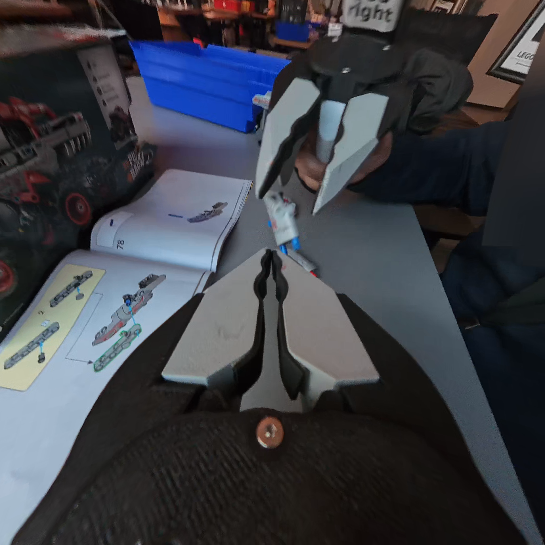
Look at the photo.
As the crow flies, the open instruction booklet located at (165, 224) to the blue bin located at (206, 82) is 37.3 cm.
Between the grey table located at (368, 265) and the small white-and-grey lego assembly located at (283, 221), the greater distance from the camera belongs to the grey table.
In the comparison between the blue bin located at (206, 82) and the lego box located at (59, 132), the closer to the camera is the lego box.
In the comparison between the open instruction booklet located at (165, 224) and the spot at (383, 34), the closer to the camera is the spot at (383, 34).
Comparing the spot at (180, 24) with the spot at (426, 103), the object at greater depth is the spot at (180, 24).
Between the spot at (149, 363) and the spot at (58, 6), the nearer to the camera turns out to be the spot at (149, 363).
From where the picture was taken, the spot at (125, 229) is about 22.9 cm away.
